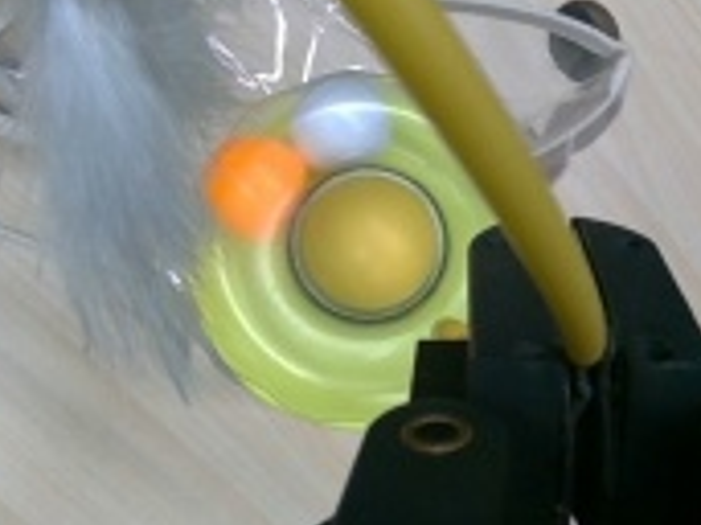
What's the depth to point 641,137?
53.6 centimetres
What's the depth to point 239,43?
48.5 centimetres
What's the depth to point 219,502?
50.3 centimetres
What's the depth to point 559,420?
8.0 centimetres
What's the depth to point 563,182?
52.8 centimetres
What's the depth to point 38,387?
48.0 centimetres
